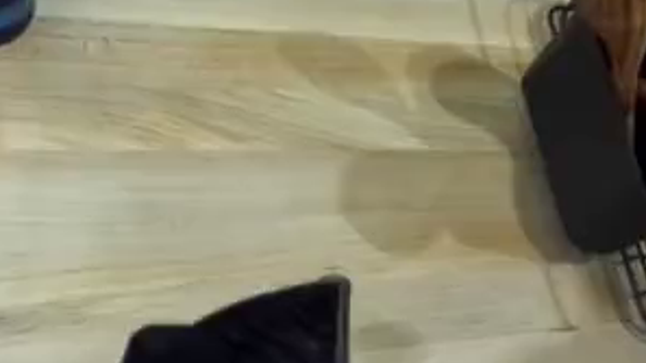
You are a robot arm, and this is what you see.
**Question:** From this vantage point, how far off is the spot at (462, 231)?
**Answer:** 21.6 inches.

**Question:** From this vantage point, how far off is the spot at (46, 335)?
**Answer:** 16.9 inches.

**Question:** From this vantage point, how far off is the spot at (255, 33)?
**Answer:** 21.9 inches.

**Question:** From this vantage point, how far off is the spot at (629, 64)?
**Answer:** 18.0 inches.

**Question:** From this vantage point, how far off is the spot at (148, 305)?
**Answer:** 17.9 inches.

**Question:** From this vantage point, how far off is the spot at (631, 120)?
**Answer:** 18.3 inches.

